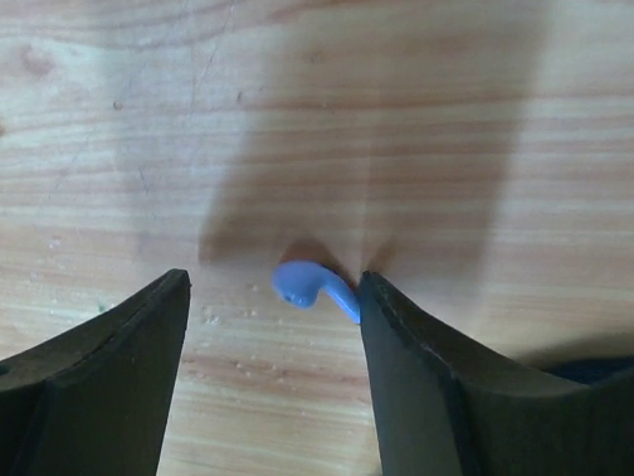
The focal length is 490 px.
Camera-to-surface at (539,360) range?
15.8 cm

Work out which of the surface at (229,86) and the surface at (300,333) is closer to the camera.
the surface at (229,86)

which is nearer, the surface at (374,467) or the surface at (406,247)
the surface at (406,247)

